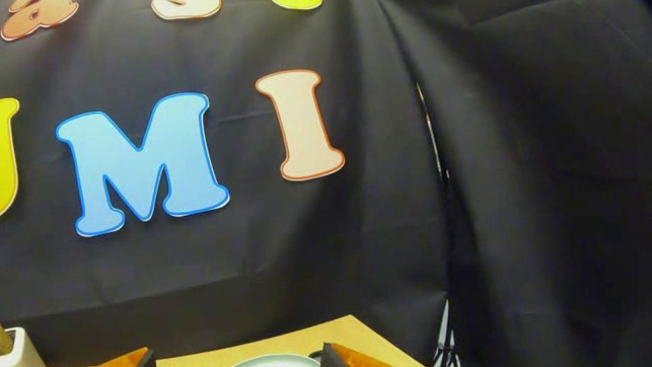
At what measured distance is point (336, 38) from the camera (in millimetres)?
897

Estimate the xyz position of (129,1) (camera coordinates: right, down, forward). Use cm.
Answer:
(-47.3, -58.9, 64.2)

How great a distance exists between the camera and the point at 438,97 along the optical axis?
0.87 meters

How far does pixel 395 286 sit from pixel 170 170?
0.66 metres

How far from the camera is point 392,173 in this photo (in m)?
0.86

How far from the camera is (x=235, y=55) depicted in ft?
2.48

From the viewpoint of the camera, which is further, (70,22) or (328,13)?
(328,13)

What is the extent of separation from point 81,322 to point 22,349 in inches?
7.64

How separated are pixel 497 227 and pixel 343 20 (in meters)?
0.79

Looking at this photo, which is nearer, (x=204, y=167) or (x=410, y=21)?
(x=204, y=167)

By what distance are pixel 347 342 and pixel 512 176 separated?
1.892ft

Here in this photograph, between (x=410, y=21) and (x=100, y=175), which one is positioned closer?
(x=100, y=175)

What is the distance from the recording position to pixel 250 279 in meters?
0.69

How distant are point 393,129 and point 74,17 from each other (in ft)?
3.05

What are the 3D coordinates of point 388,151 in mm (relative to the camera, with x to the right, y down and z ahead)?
(171, -97, 866)

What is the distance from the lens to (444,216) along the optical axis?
91.4 cm

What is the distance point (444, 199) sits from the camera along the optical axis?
91.6cm

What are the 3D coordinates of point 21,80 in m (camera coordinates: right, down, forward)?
(-0.695, -0.322, 0.498)

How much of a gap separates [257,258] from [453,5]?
3.081 ft

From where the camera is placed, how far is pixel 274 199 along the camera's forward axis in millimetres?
739

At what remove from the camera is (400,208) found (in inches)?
33.82
